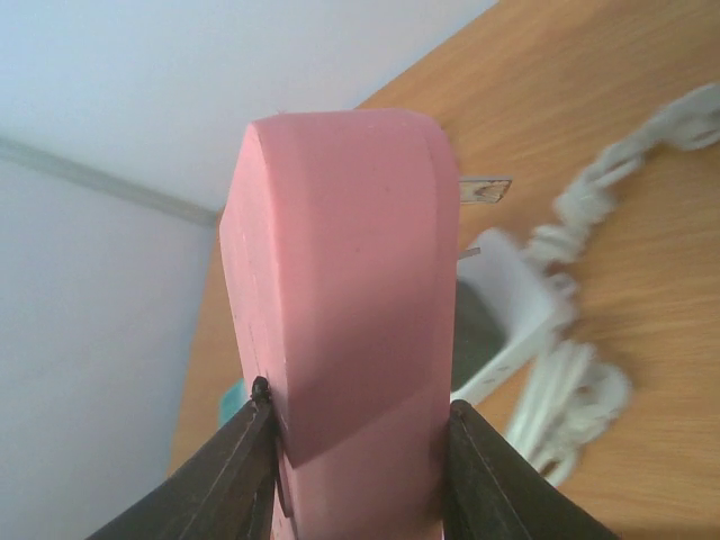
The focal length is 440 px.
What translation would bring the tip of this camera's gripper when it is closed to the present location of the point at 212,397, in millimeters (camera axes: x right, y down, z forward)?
(-217, 162, 564)

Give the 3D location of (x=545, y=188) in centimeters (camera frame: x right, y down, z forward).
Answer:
(13.1, -5.5, 30.8)

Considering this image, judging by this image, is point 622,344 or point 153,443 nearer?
point 622,344

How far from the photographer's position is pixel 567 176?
0.296 meters

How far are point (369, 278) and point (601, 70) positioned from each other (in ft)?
1.022

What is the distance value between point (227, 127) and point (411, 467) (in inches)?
24.88

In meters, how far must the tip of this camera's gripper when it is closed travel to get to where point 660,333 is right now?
0.206

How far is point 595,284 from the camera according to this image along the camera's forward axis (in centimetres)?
26.1

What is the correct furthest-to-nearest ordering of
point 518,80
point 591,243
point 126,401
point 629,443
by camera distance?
point 126,401, point 518,80, point 591,243, point 629,443

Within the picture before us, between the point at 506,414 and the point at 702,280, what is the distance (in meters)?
0.133

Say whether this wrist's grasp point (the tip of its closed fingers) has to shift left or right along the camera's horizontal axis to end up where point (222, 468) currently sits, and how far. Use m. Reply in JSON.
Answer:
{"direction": "left", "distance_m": 0.019}

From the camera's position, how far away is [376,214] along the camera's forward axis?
0.068 m

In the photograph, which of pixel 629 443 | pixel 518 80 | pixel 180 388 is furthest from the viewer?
pixel 180 388

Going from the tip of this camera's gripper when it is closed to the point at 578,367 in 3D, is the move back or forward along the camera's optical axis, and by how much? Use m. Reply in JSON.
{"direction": "forward", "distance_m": 0.123}

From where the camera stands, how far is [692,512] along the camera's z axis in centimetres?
19.9

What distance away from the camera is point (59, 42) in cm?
49.6

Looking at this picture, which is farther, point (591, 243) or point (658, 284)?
point (591, 243)

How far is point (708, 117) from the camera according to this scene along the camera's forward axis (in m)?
0.228

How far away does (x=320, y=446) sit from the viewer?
0.077m

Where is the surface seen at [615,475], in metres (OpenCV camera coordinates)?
(0.134, 0.108, 0.226)

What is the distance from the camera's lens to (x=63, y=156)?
75.2cm

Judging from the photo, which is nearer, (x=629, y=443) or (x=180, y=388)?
(x=629, y=443)

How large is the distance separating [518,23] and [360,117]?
0.375 meters

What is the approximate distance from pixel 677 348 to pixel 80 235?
83.3 cm

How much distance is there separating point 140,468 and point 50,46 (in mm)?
642

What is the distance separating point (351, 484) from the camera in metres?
0.081

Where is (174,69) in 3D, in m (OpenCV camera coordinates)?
(-0.217, -0.236, 0.524)
